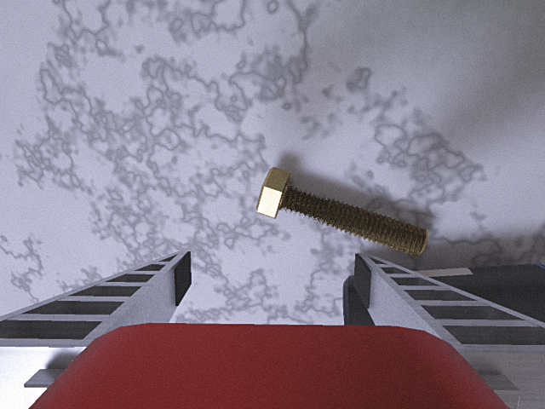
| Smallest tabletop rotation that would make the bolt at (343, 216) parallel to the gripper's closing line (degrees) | 15 |
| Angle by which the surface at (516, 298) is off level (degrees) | 60 |
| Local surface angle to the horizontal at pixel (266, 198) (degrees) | 2 |
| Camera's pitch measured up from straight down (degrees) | 26 |
